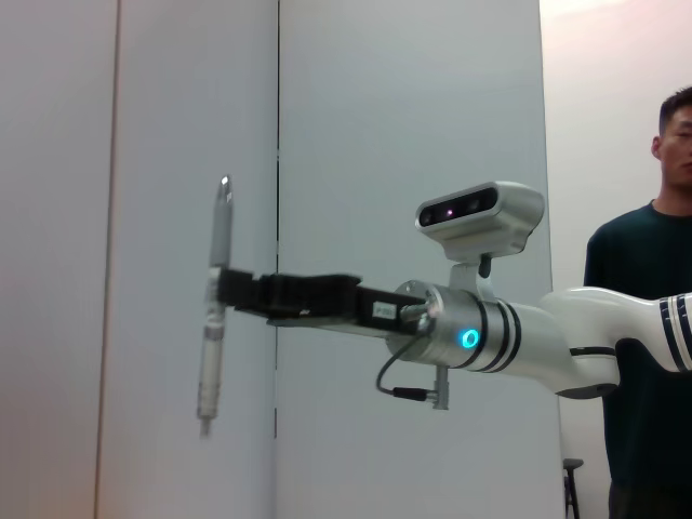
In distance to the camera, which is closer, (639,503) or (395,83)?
(395,83)

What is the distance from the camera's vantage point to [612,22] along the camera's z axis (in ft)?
9.217

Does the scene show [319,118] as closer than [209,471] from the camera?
No

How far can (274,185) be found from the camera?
1019 mm

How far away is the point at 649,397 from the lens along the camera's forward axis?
158.4 centimetres

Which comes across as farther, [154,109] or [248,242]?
[248,242]

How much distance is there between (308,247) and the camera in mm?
1002

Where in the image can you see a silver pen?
[212,357]

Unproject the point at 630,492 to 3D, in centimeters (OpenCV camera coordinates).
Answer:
(69.5, 54.8, 157.8)

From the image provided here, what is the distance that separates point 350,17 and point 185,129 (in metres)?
0.388

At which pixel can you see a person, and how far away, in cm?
(640, 422), 158.8 cm

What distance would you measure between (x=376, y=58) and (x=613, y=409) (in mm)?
1146

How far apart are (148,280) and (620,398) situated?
53.50 inches

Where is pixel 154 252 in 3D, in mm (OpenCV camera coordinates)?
(-195, -10, 701)

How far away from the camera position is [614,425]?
5.453ft

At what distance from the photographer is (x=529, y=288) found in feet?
2.889

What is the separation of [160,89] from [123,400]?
338 millimetres

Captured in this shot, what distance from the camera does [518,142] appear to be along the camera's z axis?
90.9 cm

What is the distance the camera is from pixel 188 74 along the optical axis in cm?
79.0
